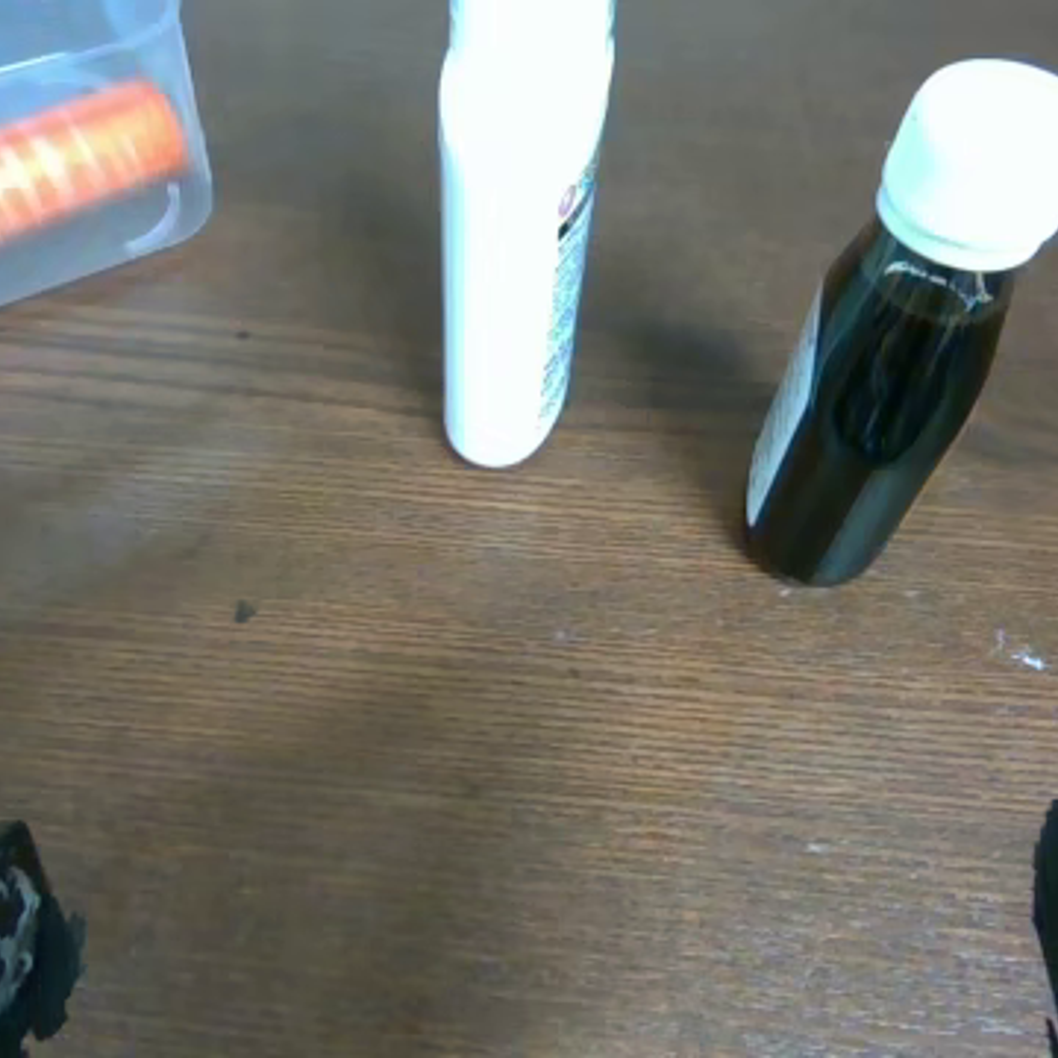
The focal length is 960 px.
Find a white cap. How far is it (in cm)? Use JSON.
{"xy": [997, 145], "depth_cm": 14.9}
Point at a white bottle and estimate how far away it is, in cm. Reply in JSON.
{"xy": [501, 142], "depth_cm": 17.2}
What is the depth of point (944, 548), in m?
0.240
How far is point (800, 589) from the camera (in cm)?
23.2
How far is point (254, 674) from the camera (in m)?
0.215
